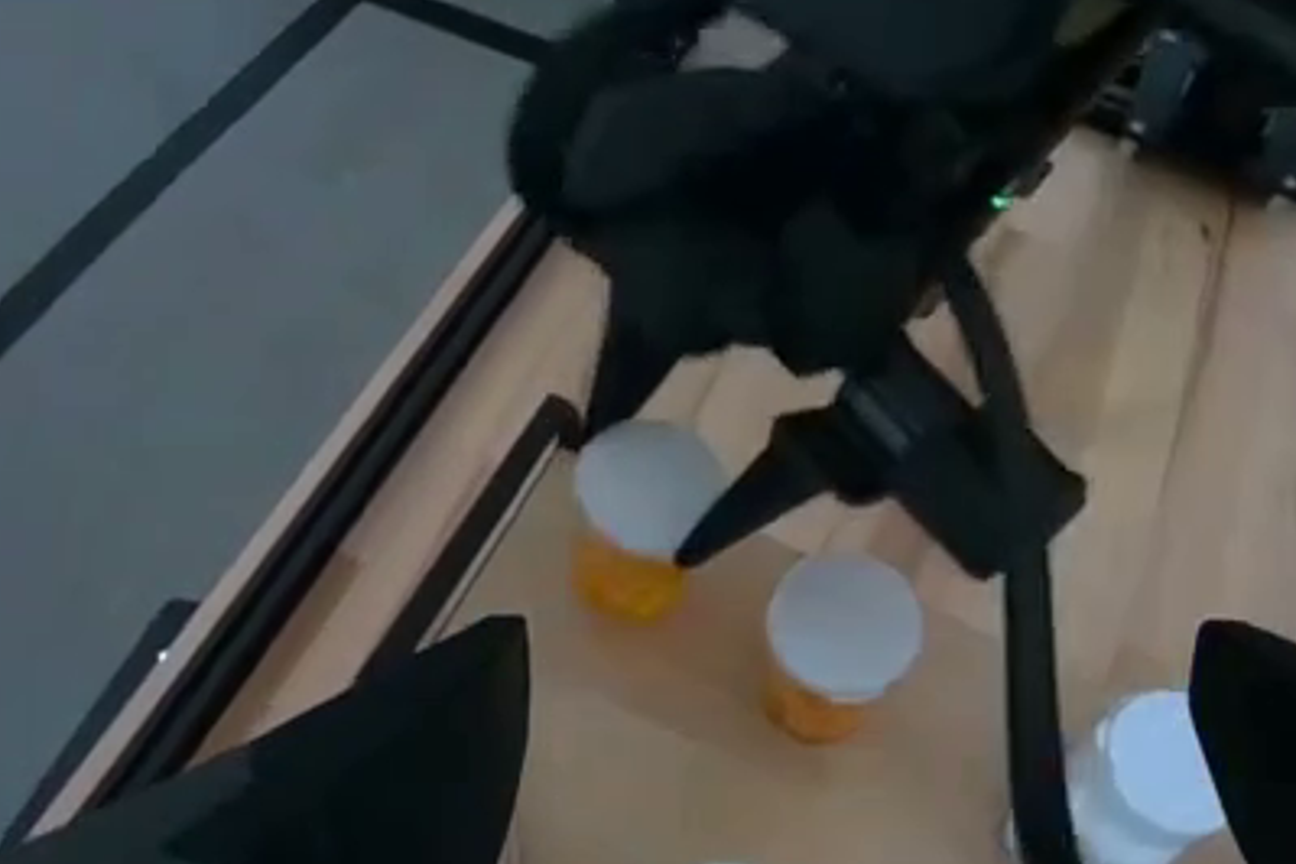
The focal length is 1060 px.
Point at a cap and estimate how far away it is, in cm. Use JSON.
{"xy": [839, 615], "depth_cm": 31.2}
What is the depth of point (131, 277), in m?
1.613
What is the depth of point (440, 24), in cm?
198.6
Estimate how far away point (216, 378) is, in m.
1.538
